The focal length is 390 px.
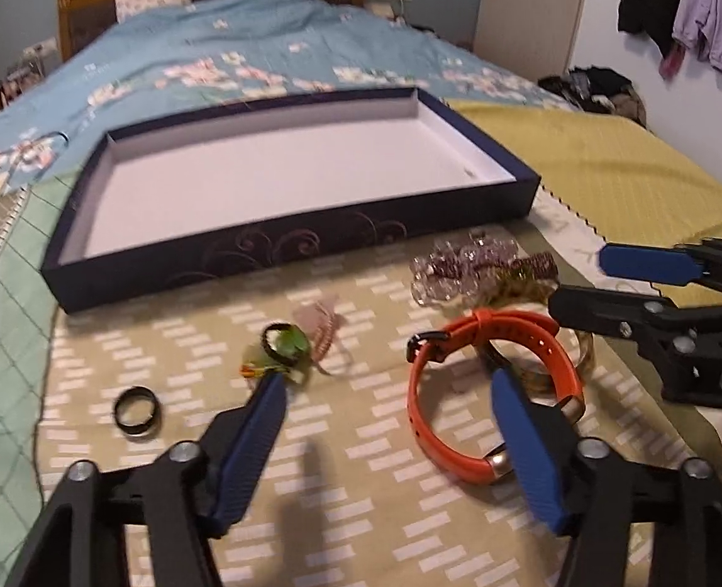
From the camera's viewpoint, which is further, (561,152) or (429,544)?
(561,152)

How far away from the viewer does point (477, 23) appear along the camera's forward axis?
212.4 cm

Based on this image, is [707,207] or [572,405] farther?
[707,207]

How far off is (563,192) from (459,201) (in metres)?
0.121

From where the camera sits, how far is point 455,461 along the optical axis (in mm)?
120

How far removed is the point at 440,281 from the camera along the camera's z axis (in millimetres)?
195

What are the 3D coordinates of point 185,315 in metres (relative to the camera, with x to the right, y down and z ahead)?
(-0.085, 0.011, 0.174)

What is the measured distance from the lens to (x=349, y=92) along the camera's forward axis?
0.326 metres

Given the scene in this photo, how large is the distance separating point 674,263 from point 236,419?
0.643ft

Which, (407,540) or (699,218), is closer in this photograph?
(407,540)

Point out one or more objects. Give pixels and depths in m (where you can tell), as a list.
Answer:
- orange band (484, 391)
- empty box (285, 245): 0.192 m

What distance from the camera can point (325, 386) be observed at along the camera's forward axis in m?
0.152

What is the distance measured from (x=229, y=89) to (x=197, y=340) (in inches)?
21.28

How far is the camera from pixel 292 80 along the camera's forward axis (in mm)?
660

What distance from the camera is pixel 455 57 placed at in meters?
0.978

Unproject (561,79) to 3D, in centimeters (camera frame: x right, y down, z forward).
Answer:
(91.5, -98.6, 141.7)

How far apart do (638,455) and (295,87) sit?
69.7 cm

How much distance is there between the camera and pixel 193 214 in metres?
0.228
